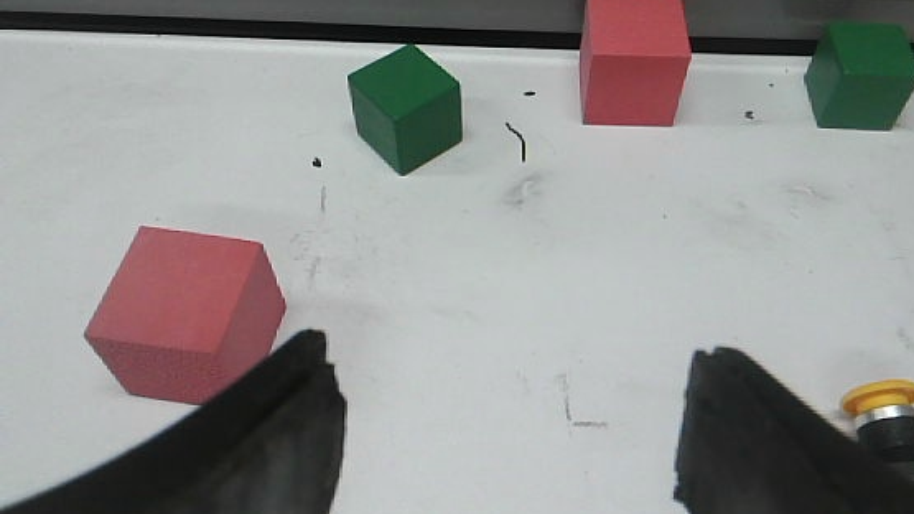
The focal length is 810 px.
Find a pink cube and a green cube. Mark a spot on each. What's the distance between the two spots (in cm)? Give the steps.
Pink cube: pixel (634, 56), depth ≈ 46.9 cm
Green cube: pixel (404, 98), depth ≈ 45.6 cm
Gap in the image plane ≈ 13.4 cm
Depth gap = 46.9 − 45.6 = 1.3 cm
Distance = √(gap in the image plane² + depth gap²) = √(13.4² + 1.3²) = 13.5 cm
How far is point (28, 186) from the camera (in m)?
0.465
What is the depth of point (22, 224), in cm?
44.9
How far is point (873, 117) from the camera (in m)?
0.514
